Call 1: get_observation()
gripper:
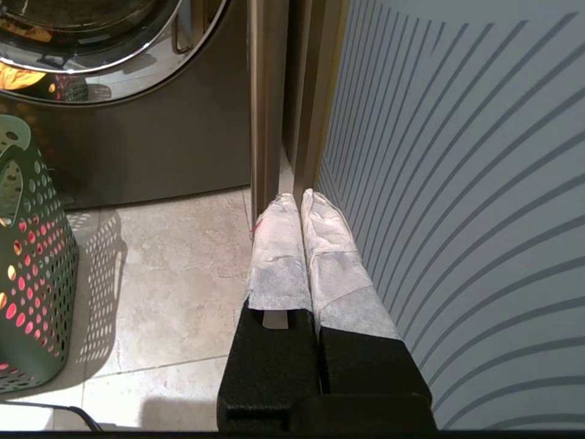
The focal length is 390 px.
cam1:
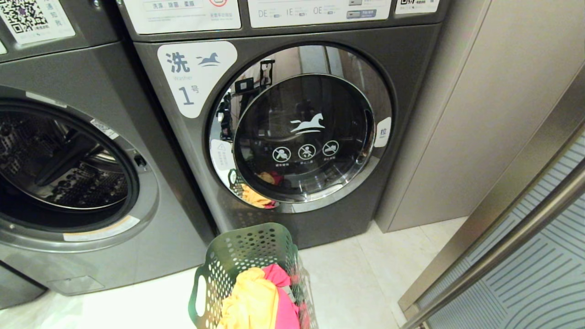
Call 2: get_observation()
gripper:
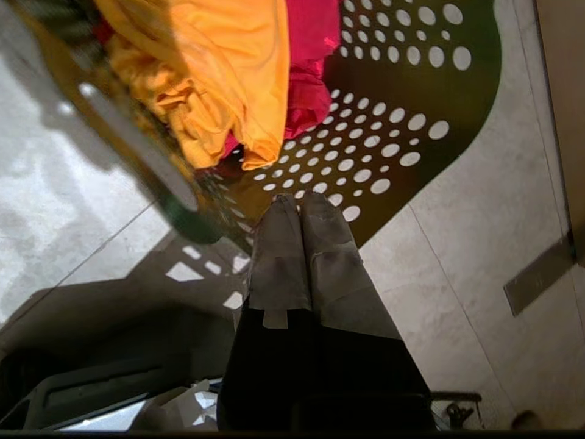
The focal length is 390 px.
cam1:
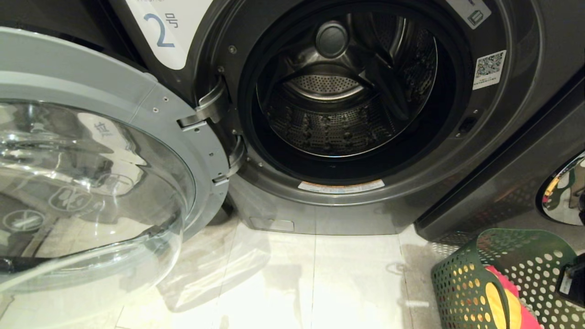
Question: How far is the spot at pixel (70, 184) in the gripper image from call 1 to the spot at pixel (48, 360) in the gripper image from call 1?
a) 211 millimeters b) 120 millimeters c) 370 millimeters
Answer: c

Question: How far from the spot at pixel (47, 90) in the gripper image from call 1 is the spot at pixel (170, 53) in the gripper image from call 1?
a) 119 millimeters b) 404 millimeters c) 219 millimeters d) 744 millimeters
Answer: c

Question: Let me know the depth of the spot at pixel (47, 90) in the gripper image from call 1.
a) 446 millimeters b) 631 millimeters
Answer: b

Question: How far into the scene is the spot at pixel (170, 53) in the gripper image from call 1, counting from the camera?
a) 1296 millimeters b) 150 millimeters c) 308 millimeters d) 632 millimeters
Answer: d

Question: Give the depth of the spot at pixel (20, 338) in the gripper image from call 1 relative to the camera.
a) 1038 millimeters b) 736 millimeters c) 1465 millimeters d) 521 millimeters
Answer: d

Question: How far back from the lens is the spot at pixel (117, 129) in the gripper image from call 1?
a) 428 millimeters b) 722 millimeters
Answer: b

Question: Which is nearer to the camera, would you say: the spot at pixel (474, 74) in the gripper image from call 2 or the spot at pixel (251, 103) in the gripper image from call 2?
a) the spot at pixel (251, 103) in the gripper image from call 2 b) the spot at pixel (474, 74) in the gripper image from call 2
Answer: b

